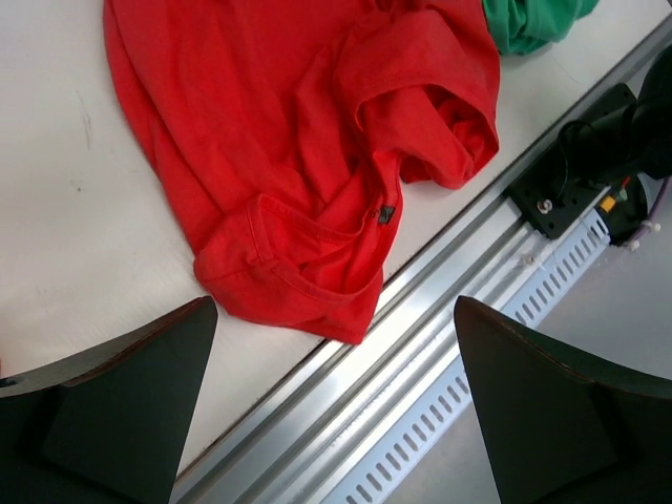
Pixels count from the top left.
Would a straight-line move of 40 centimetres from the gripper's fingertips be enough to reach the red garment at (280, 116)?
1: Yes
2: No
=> 1
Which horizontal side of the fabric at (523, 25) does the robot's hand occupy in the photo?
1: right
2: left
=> 2
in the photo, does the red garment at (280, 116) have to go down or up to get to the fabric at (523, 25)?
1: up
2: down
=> 1
